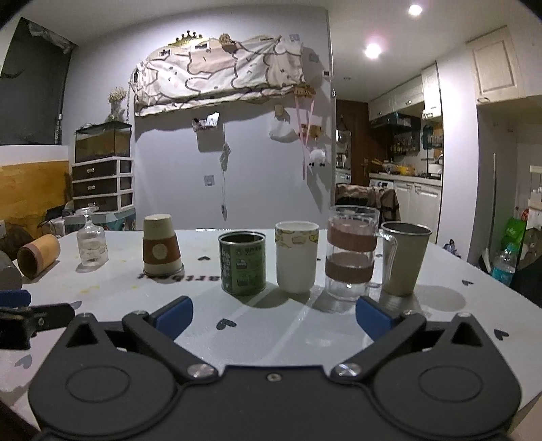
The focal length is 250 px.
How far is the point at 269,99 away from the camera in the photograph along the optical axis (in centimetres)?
117.2

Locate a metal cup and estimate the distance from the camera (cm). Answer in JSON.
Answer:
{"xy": [404, 259], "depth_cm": 31.9}

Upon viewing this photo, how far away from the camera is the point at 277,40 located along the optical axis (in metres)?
1.071

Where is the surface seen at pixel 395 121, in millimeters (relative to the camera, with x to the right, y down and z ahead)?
(1385, -1332, 2490)

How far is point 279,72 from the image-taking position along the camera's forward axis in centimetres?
110.4

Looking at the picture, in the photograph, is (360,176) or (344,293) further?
(360,176)

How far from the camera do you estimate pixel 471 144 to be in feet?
4.098

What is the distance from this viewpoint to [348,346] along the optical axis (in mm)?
247

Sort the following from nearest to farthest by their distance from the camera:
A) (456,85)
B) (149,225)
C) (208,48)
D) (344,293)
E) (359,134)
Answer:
1. (344,293)
2. (149,225)
3. (208,48)
4. (456,85)
5. (359,134)

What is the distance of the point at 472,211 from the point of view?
1326 millimetres

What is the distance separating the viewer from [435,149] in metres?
2.143

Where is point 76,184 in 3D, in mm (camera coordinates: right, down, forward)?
(-1071, -275, 1018)

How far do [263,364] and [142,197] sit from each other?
134.1cm

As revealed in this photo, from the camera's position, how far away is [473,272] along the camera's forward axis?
0.402 meters

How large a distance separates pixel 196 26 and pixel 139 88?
1.622 ft

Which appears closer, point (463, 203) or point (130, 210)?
point (130, 210)

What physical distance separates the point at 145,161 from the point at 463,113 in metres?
2.112

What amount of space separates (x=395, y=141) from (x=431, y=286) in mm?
3392

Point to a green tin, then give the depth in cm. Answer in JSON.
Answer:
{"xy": [242, 265], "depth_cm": 35.3}

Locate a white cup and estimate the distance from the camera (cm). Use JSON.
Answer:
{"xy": [296, 261], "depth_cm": 34.9}
